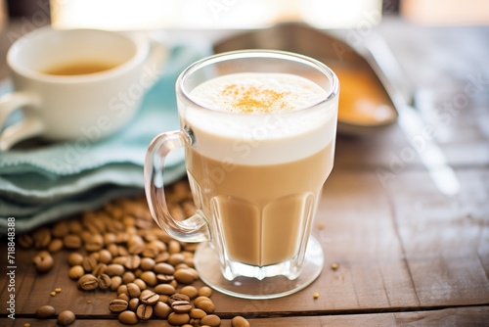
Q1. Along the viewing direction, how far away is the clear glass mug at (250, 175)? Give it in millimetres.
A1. 529 millimetres.

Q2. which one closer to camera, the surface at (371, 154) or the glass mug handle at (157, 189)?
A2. The glass mug handle at (157, 189).

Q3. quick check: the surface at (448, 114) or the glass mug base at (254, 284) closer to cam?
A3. The glass mug base at (254, 284).

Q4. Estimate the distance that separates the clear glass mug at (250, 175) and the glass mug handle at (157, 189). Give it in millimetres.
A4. 59 millimetres.

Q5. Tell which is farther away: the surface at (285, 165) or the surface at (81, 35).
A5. The surface at (81, 35).

